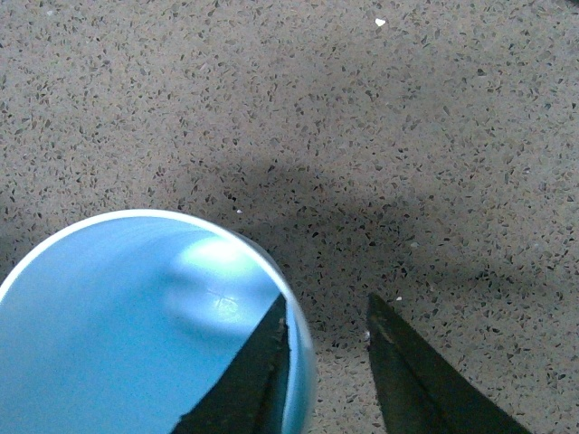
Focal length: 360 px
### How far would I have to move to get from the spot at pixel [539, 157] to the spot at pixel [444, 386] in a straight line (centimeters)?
approximately 12.5 cm

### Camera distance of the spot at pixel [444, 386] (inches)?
approximately 2.6 in

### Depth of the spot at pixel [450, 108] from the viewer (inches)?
approximately 5.9 in

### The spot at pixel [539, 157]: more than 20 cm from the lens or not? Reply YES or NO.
NO

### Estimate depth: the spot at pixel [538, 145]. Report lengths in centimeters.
approximately 14.8 cm

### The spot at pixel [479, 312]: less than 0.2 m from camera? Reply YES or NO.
YES

